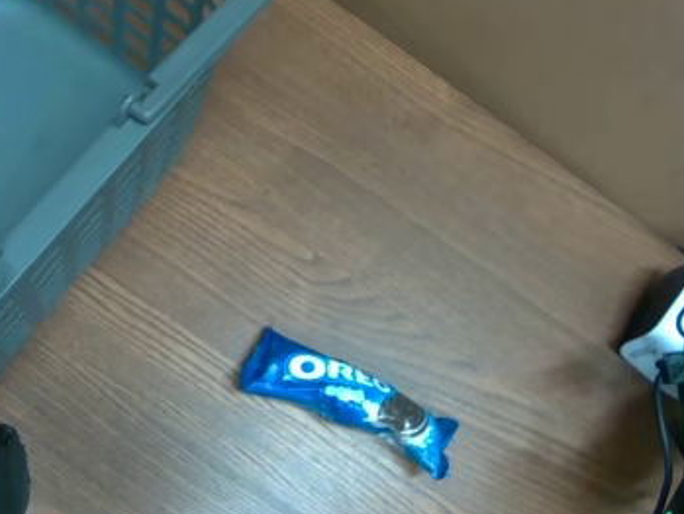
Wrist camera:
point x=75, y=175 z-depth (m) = 0.285
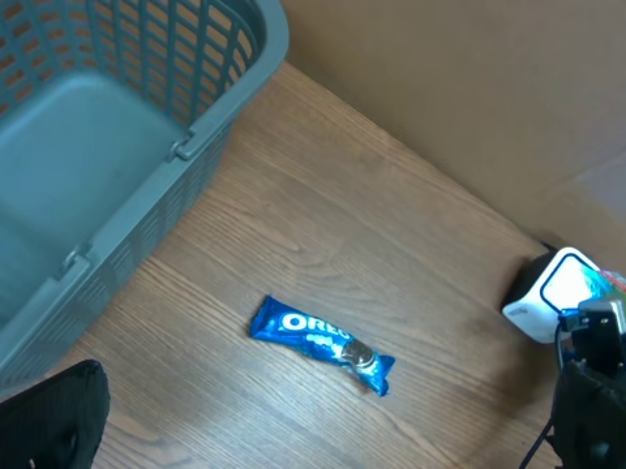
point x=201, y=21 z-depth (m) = 0.392
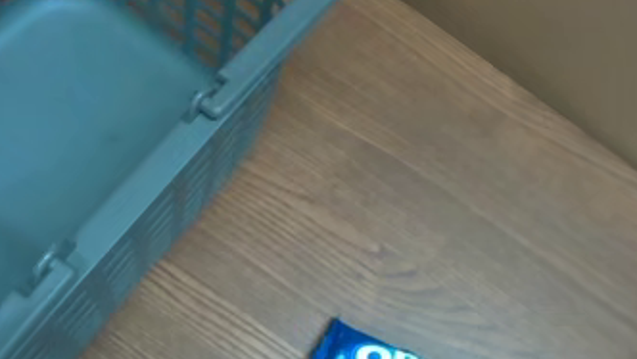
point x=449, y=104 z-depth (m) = 0.656
